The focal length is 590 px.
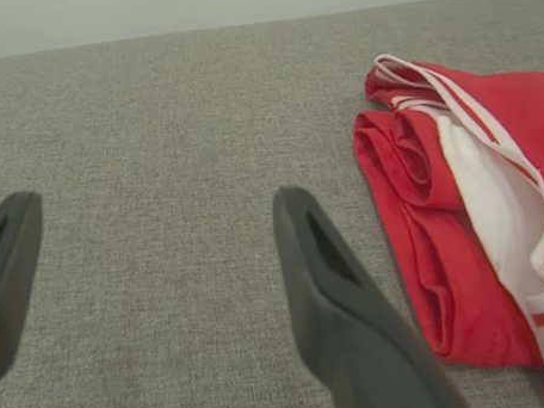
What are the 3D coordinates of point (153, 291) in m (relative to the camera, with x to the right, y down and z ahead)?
(-0.041, 0.030, 0.203)

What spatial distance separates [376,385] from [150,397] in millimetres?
117

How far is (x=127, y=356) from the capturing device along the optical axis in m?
0.185

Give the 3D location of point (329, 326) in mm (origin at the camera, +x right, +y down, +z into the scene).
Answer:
(7, 16, 83)

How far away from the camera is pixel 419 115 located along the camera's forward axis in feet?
0.768

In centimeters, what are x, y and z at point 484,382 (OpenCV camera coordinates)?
(5.9, 5.0, 18.2)

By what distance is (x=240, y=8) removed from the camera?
535 mm

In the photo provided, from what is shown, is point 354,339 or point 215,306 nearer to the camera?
point 354,339

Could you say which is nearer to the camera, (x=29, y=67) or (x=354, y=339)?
(x=354, y=339)

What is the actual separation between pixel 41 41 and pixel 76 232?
1.210 feet

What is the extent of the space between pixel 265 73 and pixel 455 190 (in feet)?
0.469

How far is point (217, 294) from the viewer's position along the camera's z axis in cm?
20.2

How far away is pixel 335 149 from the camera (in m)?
0.261

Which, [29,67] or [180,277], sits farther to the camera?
[29,67]

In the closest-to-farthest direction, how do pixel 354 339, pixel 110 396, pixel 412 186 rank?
pixel 354 339, pixel 110 396, pixel 412 186

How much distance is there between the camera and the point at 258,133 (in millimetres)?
271

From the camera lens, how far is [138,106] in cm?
29.6

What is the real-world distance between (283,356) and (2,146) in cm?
17.3

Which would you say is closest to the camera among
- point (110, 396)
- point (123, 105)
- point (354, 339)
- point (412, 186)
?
point (354, 339)

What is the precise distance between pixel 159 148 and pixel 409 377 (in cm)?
20.6

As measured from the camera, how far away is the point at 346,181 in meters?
0.244

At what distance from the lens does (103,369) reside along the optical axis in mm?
182
